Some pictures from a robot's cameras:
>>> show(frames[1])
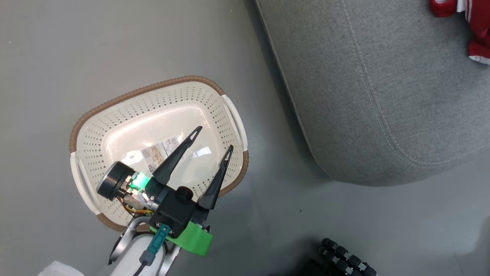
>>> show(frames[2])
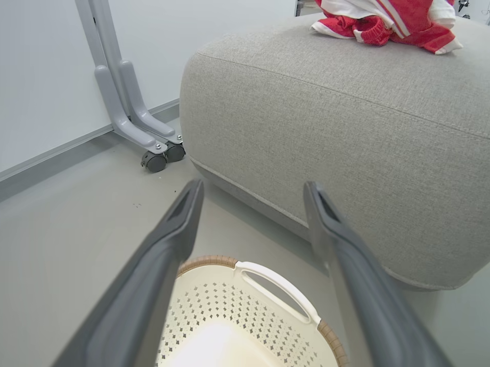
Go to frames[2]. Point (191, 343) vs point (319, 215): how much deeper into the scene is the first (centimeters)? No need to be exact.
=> By about 29 cm.
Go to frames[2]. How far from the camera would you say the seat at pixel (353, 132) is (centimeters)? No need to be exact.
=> Roughly 30 cm from the viewpoint.
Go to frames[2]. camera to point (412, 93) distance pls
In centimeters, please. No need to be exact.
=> Point (412, 93) sits about 28 cm away.
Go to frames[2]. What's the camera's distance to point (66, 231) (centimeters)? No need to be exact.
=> I'd say 51 cm.
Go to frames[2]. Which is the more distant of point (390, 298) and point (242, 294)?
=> Point (242, 294) is the more distant one.
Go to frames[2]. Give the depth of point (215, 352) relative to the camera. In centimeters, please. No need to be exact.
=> Approximately 37 cm.
